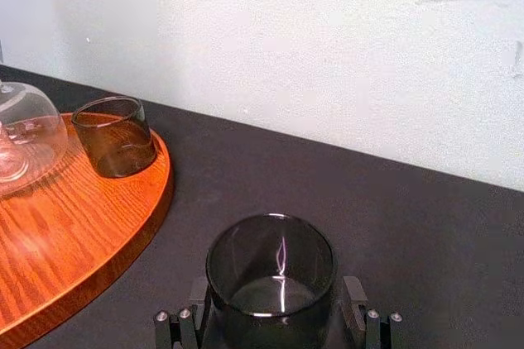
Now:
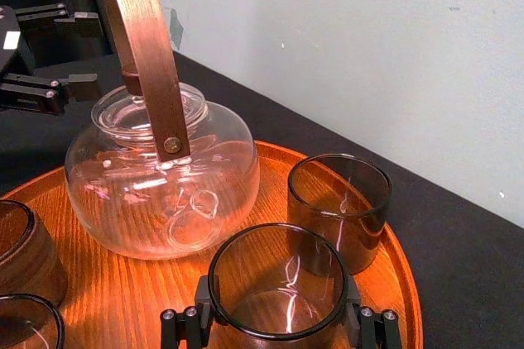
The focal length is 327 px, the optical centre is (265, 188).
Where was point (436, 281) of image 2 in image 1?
[196, 165]
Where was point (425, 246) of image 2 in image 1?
[194, 150]
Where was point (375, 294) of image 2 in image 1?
[152, 179]
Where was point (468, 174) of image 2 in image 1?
[226, 103]
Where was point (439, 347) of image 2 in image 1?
[190, 194]
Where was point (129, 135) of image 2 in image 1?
out of view
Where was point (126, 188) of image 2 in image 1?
out of view
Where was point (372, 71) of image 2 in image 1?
[151, 46]
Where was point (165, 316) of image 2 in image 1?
on the gripper
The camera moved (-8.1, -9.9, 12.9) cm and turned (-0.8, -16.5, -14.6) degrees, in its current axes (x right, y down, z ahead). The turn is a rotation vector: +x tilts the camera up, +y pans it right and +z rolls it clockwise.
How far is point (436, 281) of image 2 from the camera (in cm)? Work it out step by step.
In image 1: (196, 165)
Lens distortion: small
With the camera's turn undone = (196, 165) rotated by (0.8, 16.5, 14.6) degrees = (299, 156)
Shift in x = 299 - 436 = -137 px
Pixels from centre = 299 - 265 = 34 px
Depth = (focal length * move right - pixels from centre * move ahead) / shift = (327 * (-8.1) - 34 * 12.9) / (-137) = (-2648.7 - 438.6) / (-137) = -3087.3 / (-137) = 22.5 cm
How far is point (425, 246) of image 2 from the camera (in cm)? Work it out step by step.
In image 1: (194, 150)
Lens distortion: small
With the camera's turn undone = (194, 150) rotated by (0.8, 16.5, 14.6) degrees = (301, 141)
Shift in x = 301 - 425 = -124 px
Pixels from centre = 301 - 265 = 36 px
Depth = (focal length * move right - pixels from centre * move ahead) / shift = (327 * (-8.1) - 36 * 12.9) / (-124) = (-2648.7 - 464.4) / (-124) = -3113.1 / (-124) = 25.1 cm
